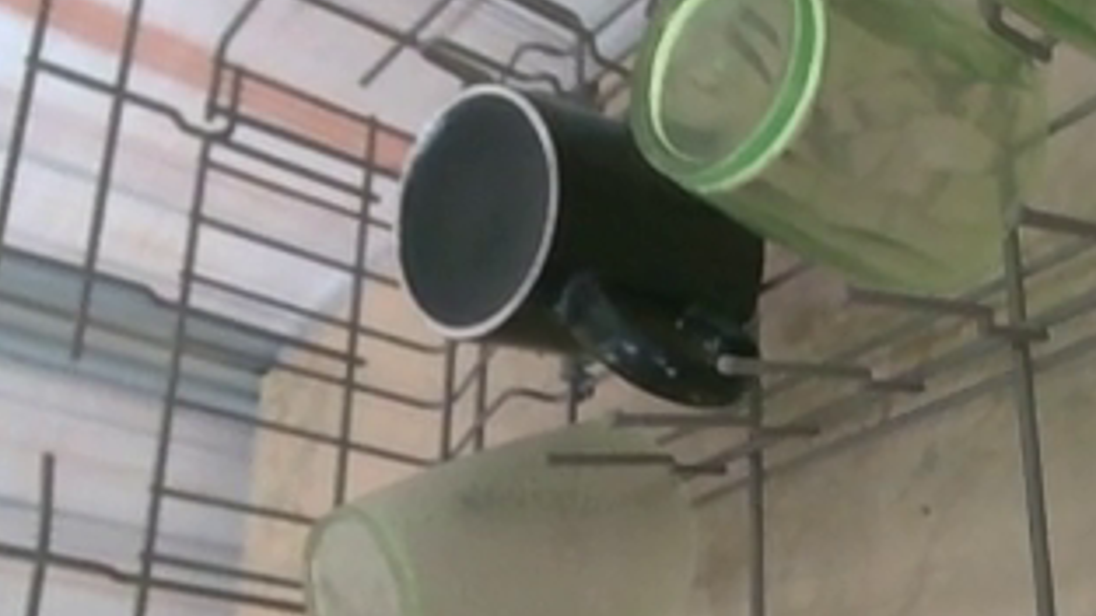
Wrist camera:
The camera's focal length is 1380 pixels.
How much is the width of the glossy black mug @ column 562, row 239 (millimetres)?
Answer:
75
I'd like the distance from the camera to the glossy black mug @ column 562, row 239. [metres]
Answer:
0.406
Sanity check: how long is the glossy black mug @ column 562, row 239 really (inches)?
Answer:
4.9
